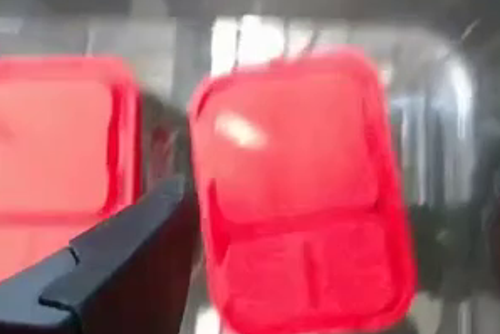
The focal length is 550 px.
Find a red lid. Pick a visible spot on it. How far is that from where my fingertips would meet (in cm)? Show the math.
Where the fingertips would meet: pixel (338, 205), depth ≈ 11.0 cm
Red lid: pixel (304, 215), depth ≈ 12.7 cm
Ahead = object depth - fingertip depth = 12.7 - 11.0 = 1.7 cm
Right of the fingertips ≈ -0.6 cm
Down from the fingertips ≈ 0.6 cm
Distance = √(ahead² + right² + down²) = √(1.7² + (-0.6)² + 0.6²) = 1.9 cm
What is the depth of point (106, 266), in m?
0.068
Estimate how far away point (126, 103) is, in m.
0.136
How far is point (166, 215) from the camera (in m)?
0.085
